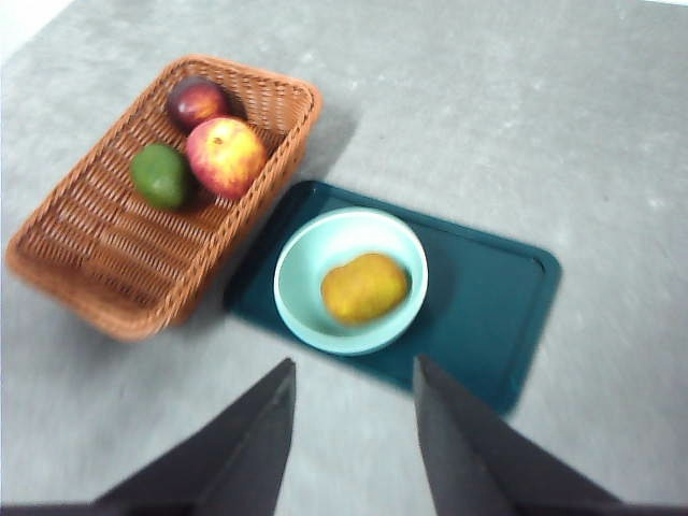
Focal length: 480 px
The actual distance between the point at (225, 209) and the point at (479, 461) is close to forty-four centimetres.
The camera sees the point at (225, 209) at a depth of forty-eight centimetres.
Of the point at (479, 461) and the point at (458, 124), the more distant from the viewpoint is the point at (458, 124).
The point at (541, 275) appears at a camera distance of forty-one centimetres.
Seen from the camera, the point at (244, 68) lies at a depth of fifty centimetres.
